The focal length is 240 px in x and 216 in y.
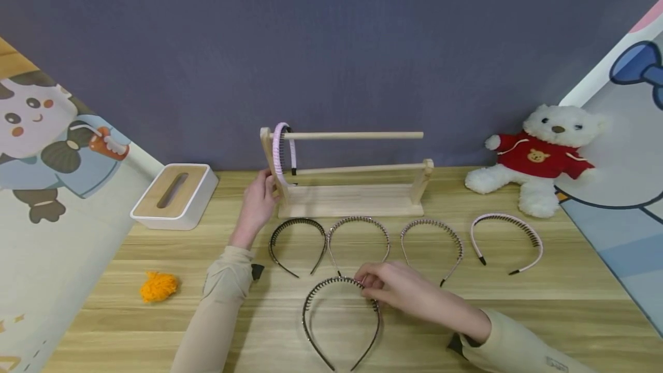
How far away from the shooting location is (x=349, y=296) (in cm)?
44.7

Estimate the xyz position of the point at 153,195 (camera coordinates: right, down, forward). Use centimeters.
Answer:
(-40.5, 2.2, 55.9)

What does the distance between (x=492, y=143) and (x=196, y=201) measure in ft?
2.364

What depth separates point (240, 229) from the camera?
404 millimetres

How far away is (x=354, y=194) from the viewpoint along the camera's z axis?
596 millimetres

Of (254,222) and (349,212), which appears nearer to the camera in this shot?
(254,222)

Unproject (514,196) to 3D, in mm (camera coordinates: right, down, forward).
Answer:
(446, 25, 582)

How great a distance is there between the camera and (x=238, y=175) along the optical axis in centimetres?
66.6

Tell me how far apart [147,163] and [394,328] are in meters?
0.687

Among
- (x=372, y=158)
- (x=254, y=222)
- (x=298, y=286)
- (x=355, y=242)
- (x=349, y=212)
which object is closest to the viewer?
(x=254, y=222)

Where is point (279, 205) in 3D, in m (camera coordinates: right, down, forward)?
(-0.117, 0.049, 0.577)

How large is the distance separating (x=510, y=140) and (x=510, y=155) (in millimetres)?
40

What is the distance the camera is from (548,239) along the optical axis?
20.19 inches

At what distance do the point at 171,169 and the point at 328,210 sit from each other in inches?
16.37

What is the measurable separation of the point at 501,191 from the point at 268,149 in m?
0.564

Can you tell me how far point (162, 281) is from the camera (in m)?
0.445

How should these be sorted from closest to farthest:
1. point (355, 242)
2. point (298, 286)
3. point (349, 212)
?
point (298, 286), point (355, 242), point (349, 212)

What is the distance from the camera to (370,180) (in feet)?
2.041

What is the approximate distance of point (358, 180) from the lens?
624 mm

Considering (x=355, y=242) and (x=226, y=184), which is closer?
(x=355, y=242)

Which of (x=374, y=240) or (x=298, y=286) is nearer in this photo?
(x=298, y=286)

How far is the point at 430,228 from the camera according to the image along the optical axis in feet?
1.722

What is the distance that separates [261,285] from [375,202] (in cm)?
31.6
